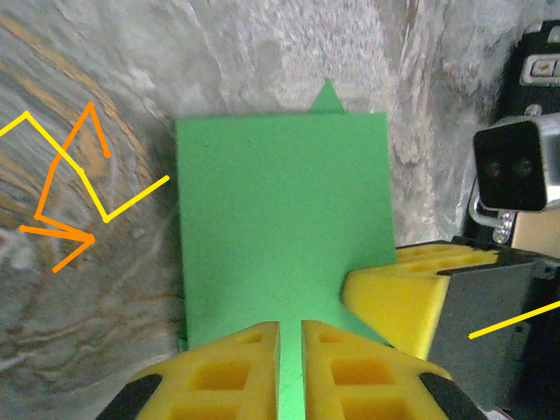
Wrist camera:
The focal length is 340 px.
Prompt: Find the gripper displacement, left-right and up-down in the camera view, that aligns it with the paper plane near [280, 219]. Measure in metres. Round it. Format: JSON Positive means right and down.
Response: {"right_m": 0.00, "down_m": -0.02}

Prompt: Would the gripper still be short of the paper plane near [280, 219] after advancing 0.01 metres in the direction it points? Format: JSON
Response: {"result": true}

